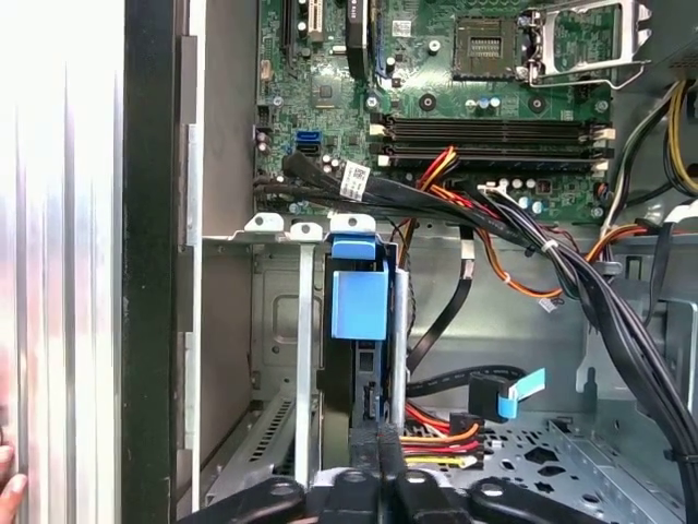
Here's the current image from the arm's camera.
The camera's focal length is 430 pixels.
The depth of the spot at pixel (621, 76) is 276 mm.
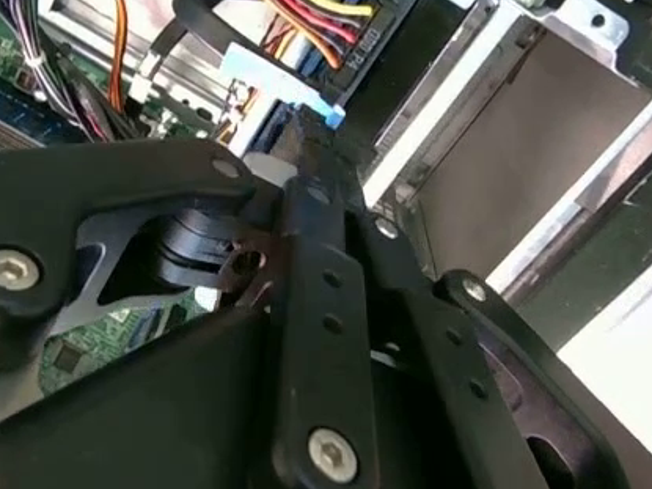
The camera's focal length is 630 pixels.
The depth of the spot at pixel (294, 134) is 152 mm.
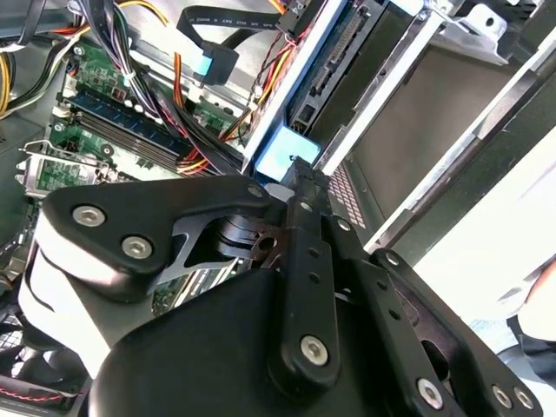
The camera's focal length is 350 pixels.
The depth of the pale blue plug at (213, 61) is 120 mm.
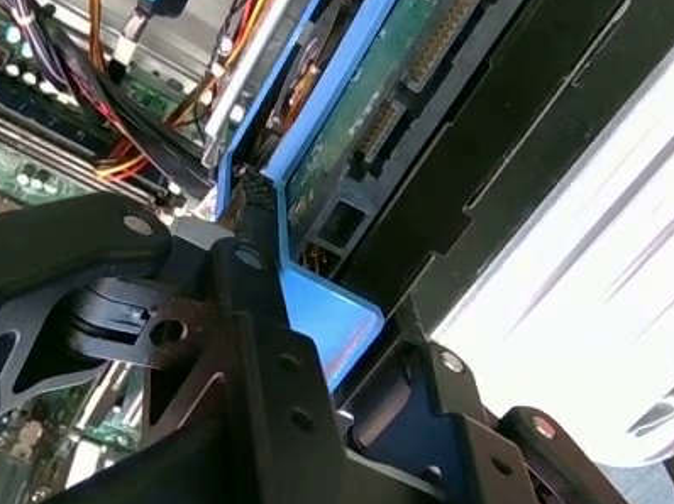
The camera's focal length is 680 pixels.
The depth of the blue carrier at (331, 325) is 132 mm.
